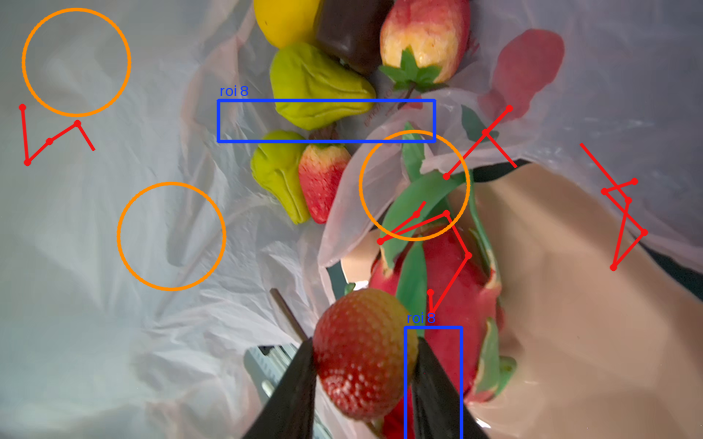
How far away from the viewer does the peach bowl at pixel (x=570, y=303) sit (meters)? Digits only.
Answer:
0.147
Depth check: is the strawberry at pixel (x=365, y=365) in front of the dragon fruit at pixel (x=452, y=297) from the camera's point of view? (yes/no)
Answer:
Yes
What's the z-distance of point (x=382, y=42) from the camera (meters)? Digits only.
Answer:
0.168
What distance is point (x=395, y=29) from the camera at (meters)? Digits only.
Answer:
0.157
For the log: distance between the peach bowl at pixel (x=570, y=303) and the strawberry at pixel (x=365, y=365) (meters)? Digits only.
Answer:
0.144
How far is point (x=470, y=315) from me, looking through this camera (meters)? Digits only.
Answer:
0.134
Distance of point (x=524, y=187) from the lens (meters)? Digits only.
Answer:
0.141
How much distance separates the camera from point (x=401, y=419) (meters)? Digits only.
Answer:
0.081
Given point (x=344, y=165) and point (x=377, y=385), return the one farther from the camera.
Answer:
point (x=344, y=165)
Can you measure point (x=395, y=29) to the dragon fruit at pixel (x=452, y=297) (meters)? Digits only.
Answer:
0.157
